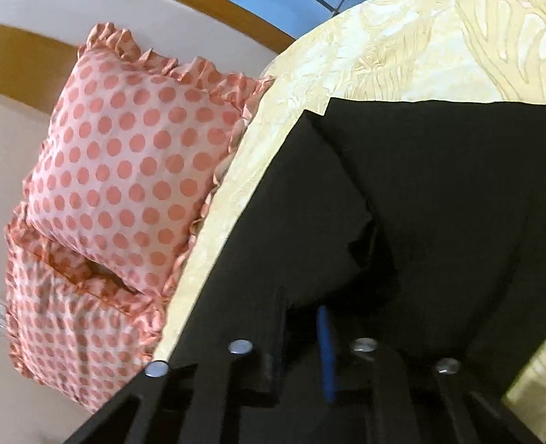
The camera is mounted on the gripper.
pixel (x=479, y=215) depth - 2.8 inches.
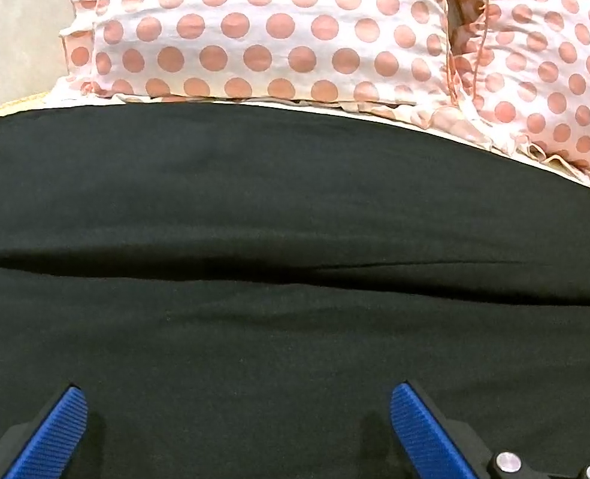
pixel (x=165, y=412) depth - 4.1 inches.
